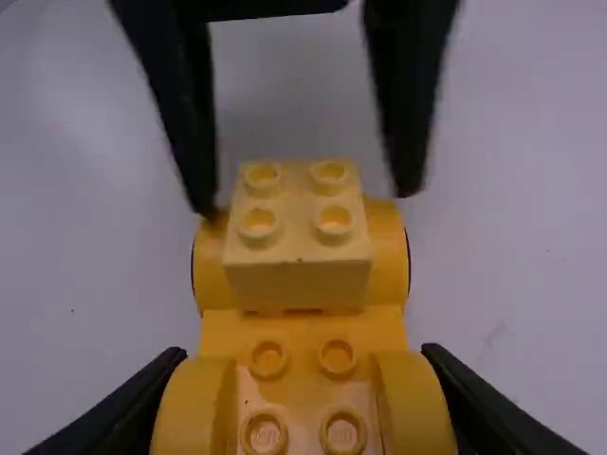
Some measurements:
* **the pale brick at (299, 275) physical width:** 1.3 inches
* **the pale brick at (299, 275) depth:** 3.2 inches
